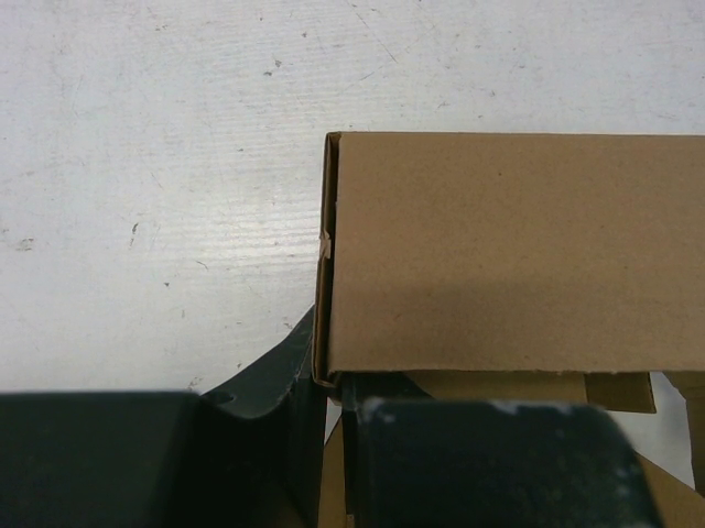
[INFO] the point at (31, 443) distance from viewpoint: 32 mm
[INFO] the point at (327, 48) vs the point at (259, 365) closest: The point at (259, 365)
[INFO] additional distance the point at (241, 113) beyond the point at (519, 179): 108 mm
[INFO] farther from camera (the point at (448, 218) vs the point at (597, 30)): The point at (597, 30)
